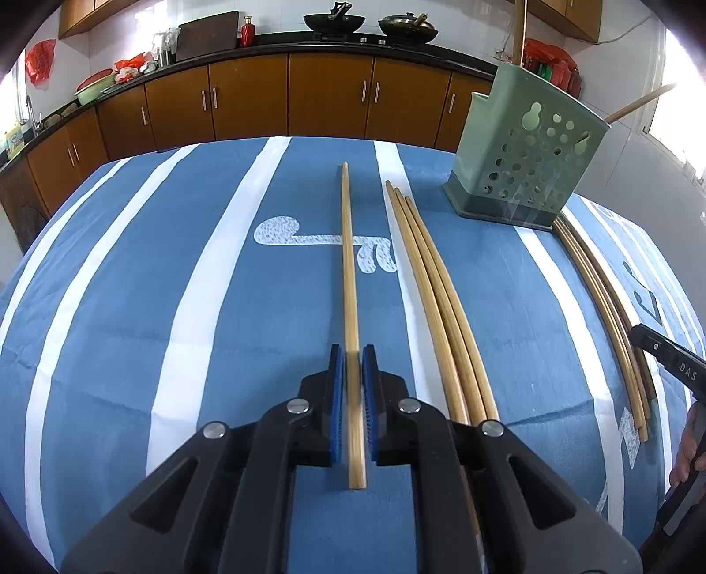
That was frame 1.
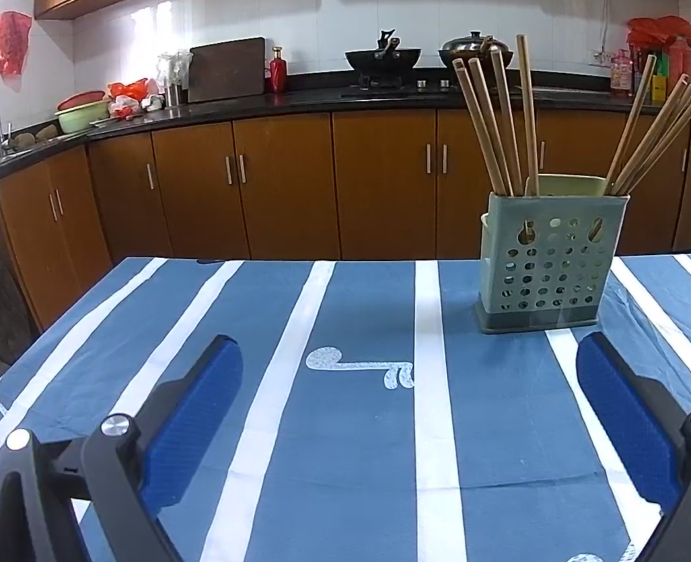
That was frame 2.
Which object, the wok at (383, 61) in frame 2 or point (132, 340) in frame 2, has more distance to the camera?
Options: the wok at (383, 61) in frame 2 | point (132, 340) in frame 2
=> the wok at (383, 61) in frame 2
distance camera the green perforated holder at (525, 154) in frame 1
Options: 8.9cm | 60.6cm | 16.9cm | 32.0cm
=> 16.9cm
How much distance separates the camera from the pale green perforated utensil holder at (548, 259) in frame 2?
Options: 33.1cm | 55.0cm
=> 33.1cm
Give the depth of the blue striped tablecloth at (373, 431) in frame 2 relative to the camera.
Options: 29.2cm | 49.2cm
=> 29.2cm
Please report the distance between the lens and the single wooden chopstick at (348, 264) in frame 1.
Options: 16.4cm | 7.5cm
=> 16.4cm
